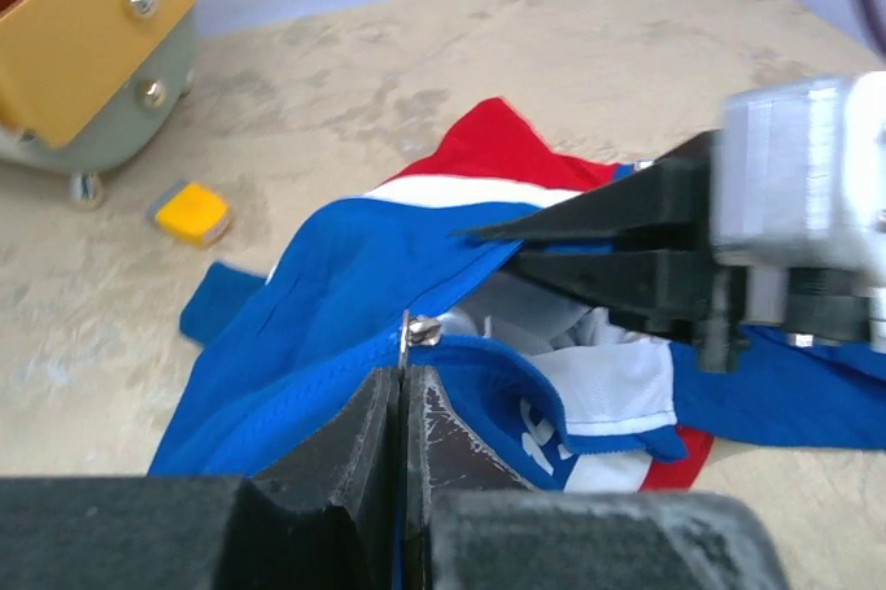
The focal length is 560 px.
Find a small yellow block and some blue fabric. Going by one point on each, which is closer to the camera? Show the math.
Small yellow block: at (191, 213), depth ≈ 42.4 cm
Blue fabric: at (375, 262), depth ≈ 24.8 cm
Compare the depths: 24.8 < 42.4
Closer to the camera: blue fabric
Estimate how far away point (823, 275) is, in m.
0.130
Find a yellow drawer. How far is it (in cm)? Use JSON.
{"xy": [47, 59], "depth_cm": 32.5}
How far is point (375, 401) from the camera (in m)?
0.111
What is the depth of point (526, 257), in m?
0.231
